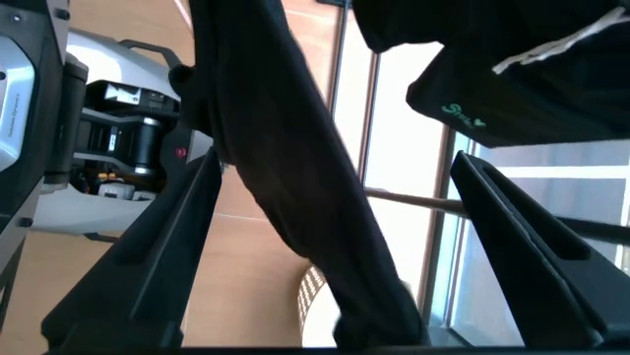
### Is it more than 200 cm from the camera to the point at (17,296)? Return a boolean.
False

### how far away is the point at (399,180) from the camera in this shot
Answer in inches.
The point at (399,180) sits 53.4 in from the camera.

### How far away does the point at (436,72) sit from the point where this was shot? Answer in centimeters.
The distance between the lens and the point at (436,72) is 61.1 cm.

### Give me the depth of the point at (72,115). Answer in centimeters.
The point at (72,115) appears at a camera distance of 41.5 cm.

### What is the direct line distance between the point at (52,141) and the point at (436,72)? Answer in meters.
The straight-line distance between the point at (52,141) and the point at (436,72) is 0.626 m.

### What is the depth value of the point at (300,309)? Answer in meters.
The distance from the camera to the point at (300,309) is 1.078 m.

